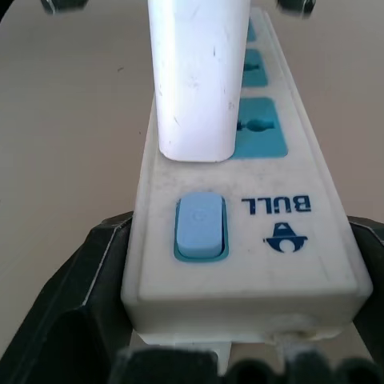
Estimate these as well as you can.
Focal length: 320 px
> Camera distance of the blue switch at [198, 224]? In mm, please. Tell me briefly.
Looks like 77 mm.
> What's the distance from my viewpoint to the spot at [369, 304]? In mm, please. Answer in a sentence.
The depth is 70 mm.
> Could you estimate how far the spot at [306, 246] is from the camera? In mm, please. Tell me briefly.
74 mm or so.
